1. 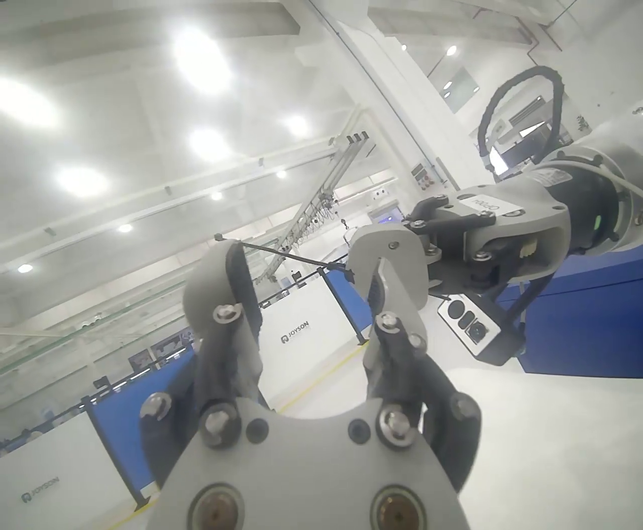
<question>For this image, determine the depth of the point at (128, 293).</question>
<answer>roughly 5.04 metres</answer>
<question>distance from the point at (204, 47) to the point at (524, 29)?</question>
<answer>roughly 7.10 metres</answer>
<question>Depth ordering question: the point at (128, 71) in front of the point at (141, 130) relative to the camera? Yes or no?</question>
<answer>yes</answer>
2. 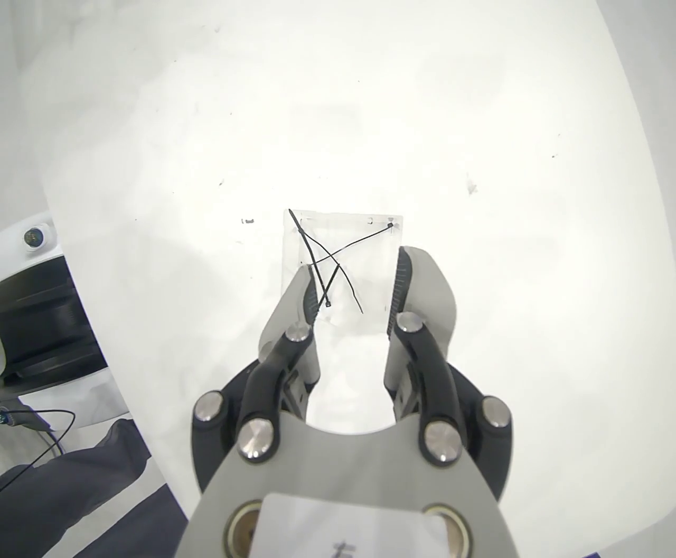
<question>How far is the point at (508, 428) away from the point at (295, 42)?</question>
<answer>roughly 0.30 metres</answer>
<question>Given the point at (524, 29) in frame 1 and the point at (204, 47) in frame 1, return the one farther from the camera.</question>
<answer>the point at (524, 29) in frame 1</answer>
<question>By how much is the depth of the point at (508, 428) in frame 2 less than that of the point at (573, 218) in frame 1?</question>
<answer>0.07 metres</answer>
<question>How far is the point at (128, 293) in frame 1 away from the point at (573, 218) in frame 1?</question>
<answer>roughly 6.43 metres</answer>
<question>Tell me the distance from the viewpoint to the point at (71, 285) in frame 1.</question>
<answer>roughly 4.33 metres</answer>
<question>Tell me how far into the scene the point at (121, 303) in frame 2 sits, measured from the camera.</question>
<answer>roughly 0.25 metres</answer>
